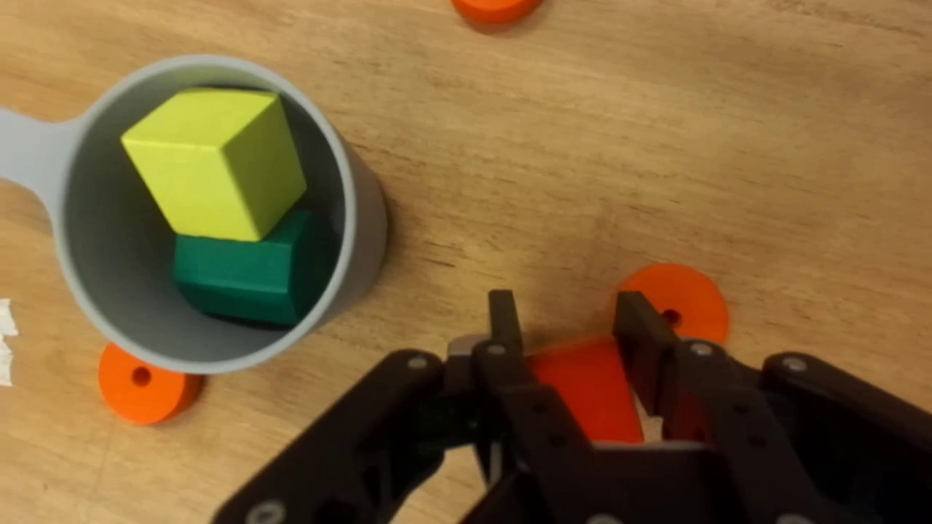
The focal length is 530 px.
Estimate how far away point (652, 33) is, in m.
0.186
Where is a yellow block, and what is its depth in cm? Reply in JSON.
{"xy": [196, 174], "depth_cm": 14.3}
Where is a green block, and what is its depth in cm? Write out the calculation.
Location: (239, 273)
Opposite edges: (182, 292), (326, 262)
Size in pixels = √((326 − 182)² + (292 − 262)²) = 147 px
Physical size ≈ 4.5 cm
Distance from the camera = focal length × physical size / size in pixels = 530 × 4.5 / 147 = 16.2 cm
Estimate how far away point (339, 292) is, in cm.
14.4
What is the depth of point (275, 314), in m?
0.170
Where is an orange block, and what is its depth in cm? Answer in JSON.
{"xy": [593, 393], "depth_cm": 15.2}
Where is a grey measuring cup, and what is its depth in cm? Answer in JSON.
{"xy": [372, 225], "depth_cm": 16.5}
